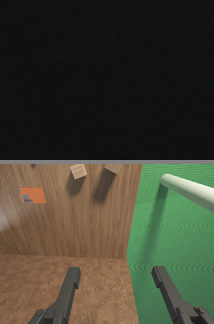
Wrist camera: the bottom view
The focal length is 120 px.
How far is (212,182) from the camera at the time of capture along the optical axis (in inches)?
42.16

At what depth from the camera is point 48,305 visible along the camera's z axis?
411 mm

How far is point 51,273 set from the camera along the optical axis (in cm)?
52.1

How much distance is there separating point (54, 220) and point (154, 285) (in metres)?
1.886

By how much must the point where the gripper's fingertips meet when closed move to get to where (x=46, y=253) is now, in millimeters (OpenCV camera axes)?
(-305, 16, 455)

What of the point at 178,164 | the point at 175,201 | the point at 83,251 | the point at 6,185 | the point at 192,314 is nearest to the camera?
the point at 192,314

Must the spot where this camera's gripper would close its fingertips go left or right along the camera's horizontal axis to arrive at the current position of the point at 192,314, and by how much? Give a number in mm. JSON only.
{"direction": "right", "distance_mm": 57}

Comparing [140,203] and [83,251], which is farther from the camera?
[140,203]

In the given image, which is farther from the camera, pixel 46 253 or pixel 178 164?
pixel 178 164

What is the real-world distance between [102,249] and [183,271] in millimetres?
1635

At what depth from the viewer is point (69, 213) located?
476 mm

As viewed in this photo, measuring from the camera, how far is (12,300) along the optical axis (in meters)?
0.420

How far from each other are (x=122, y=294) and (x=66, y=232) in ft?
1.114

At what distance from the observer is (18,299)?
42.2cm

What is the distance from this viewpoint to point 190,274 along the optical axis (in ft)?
5.852

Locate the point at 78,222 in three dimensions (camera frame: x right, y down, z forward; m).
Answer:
(-0.117, -0.087, 0.497)

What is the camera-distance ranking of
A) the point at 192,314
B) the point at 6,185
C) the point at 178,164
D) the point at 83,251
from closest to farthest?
the point at 192,314
the point at 6,185
the point at 83,251
the point at 178,164

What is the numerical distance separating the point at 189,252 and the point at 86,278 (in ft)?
5.006

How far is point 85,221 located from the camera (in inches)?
19.44

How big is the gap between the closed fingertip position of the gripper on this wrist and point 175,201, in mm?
1290

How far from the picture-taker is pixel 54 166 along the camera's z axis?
384 mm

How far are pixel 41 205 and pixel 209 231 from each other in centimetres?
164.0

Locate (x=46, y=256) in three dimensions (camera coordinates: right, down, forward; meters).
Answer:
(-0.294, 0.064, 0.599)

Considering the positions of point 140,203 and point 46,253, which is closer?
point 46,253

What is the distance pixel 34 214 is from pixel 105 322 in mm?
464

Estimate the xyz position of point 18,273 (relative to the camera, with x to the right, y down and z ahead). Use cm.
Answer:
(-37.0, 12.3, 51.3)
